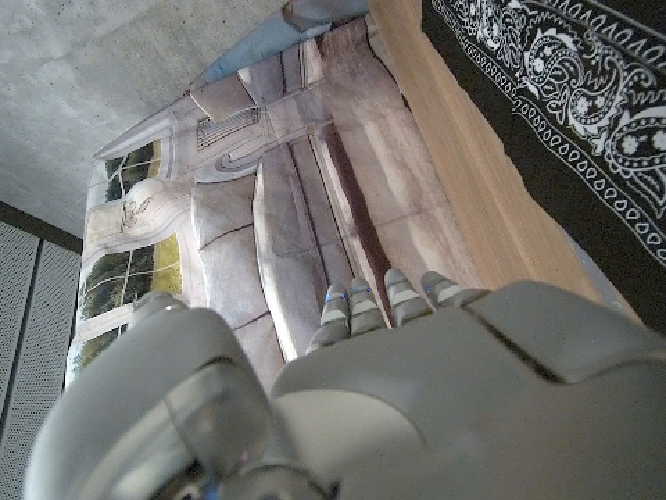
**Guess how far the point at (54, 68) is from the lens.
[A] 16.1 in [B] 33.6 in**
B

**What's nearer the camera in this picture, the point at (85, 338) or the point at (242, 114)?
[A] the point at (85, 338) [B] the point at (242, 114)**
A

**the point at (437, 220) further than 40 in from cam
[A] No [B] Yes**
A

**i need the depth for the point at (52, 199)
[A] 48.8 in [B] 23.3 in**
A

